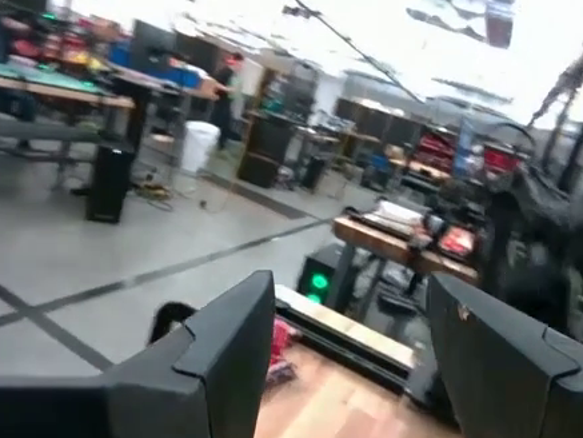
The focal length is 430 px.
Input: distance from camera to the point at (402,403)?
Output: About 2.3 feet.
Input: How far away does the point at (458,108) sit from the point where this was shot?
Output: About 16.5 feet.
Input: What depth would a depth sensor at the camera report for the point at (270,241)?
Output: About 13.6 feet.
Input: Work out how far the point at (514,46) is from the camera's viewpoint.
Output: About 15.2 feet.
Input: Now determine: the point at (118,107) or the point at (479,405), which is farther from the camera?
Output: The point at (118,107).
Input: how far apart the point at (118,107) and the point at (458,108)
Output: About 12.2 feet.
